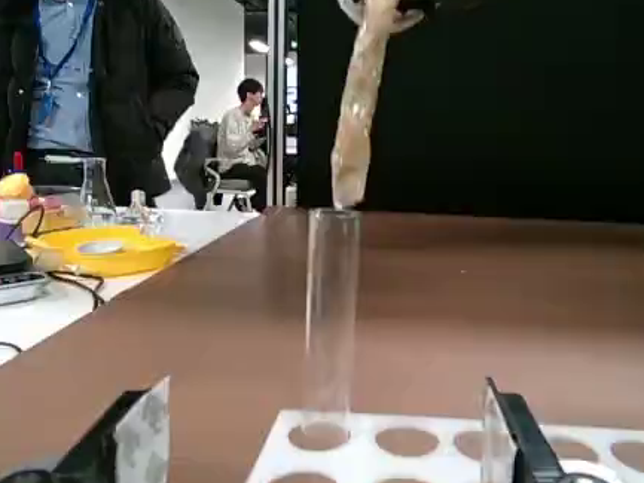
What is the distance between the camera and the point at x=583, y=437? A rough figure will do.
21 cm.
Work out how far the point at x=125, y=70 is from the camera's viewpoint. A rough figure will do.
137 cm.
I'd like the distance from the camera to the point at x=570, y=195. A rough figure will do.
130 cm.
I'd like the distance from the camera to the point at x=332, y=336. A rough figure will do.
22 cm.
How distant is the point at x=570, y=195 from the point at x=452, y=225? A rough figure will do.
31 cm.
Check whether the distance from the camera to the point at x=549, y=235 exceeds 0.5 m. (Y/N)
Y.
